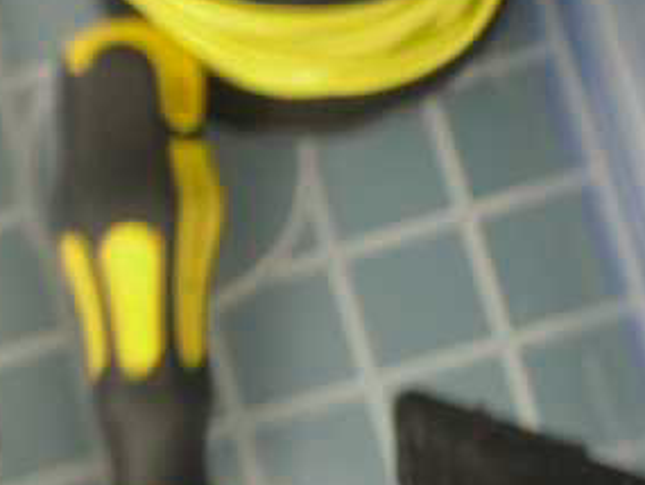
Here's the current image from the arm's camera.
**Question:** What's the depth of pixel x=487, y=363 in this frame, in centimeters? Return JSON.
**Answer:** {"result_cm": 26.8}

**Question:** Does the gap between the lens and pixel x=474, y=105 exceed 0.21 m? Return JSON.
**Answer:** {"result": true}

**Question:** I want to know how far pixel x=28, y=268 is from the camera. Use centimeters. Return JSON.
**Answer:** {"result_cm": 27.4}

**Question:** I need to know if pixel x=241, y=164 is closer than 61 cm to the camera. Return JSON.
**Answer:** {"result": true}

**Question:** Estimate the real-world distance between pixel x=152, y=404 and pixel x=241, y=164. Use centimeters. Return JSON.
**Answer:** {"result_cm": 5.3}

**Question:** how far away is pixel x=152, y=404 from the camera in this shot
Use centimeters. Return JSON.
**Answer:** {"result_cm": 24.5}

